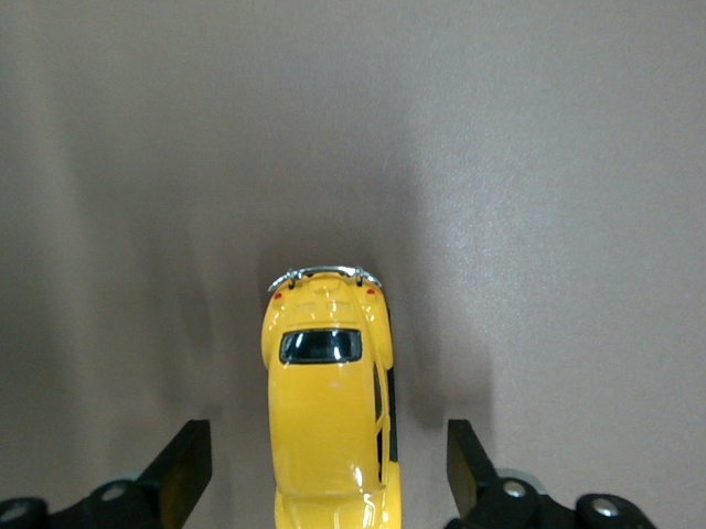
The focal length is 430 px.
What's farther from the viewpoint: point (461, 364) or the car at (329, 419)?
point (461, 364)
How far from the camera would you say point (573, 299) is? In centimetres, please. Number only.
15.6
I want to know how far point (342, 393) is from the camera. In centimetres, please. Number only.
12.9
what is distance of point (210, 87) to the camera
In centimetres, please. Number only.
15.4
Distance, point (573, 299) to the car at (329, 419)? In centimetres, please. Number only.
9.8
